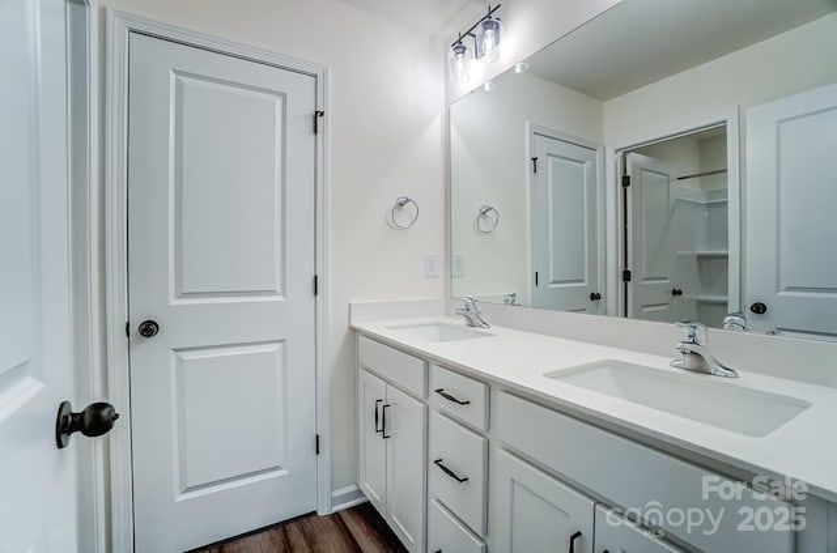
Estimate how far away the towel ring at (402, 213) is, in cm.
197.7
